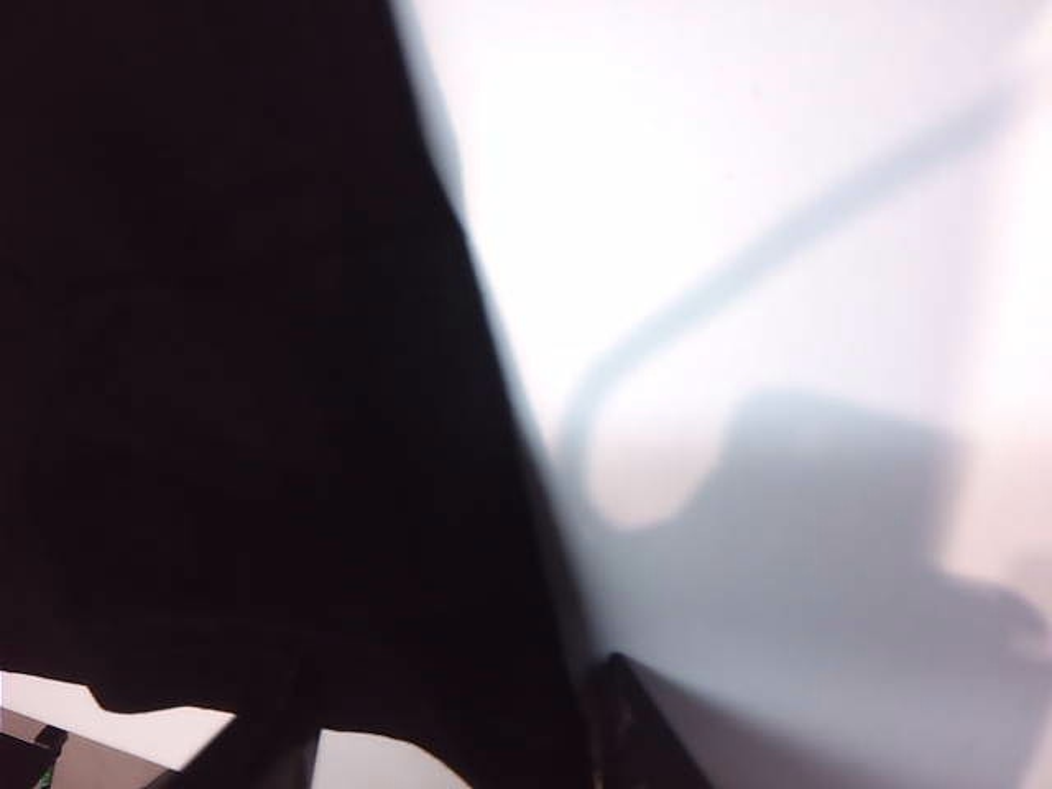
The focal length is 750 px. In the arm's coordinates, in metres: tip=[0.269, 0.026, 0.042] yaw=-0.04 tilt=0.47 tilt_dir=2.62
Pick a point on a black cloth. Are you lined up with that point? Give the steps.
Black cloth: pixel (265, 500)
Going straight down, the gripper lands at: (514, 621)
Error right in the image ≈ -0.043 m
Error up in the image ≈ 0.010 m
Image right, in the arm's axes = (cos(yaw), sin(yaw)) = (cos(-0.04), sin(-0.04)) = (0.999, -0.040)
Image up, in the arm's axes = (-sin(yaw), cos(yaw)) = (0.040, 0.999)
Move = error right × image right + error up × image up = -0.043 × (0.999, -0.040) + 0.010 × (0.040, 0.999) = (-0.043, 0.012) m
Goal = tip + move = (0.269, 0.026) + (-0.043, 0.012) = (0.226, 0.038) m
Length of the move = √((-0.043)² + 0.012²) = 0.045 m
Lined up (within 0.02 m)? 0.045 ≥ 0.02, so no
